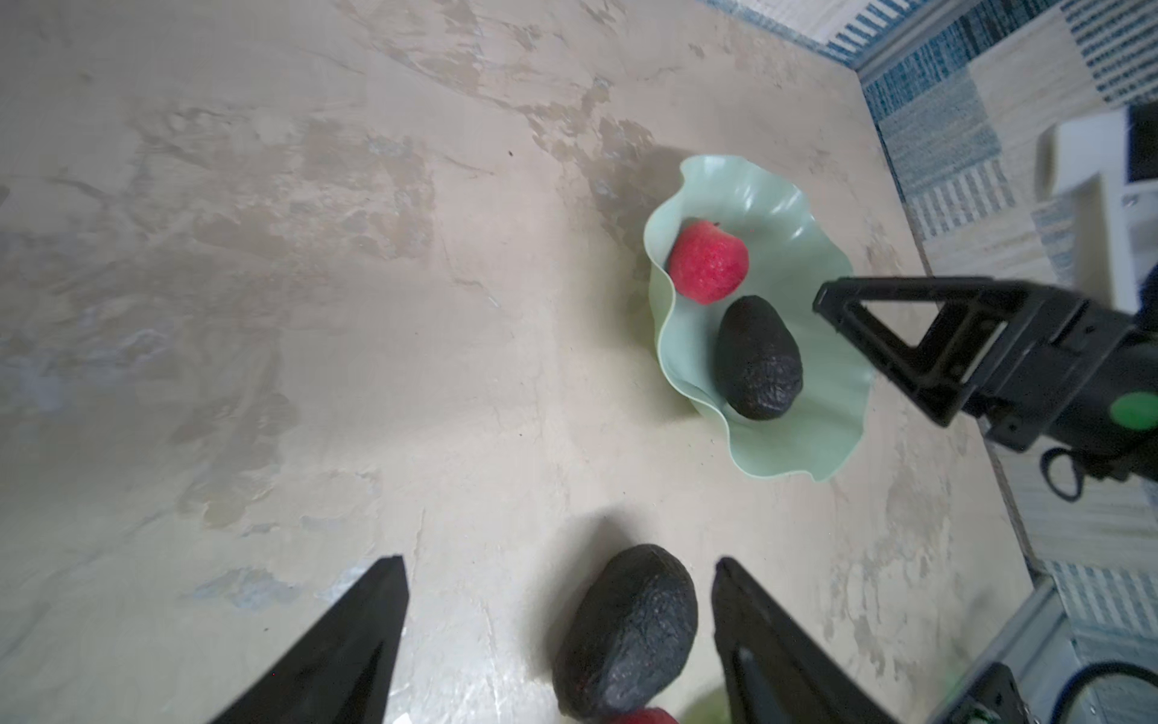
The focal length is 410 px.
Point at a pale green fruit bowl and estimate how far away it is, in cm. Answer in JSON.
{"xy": [730, 192], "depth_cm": 32.1}
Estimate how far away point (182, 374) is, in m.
0.18
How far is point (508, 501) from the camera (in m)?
0.24
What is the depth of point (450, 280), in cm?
25.2
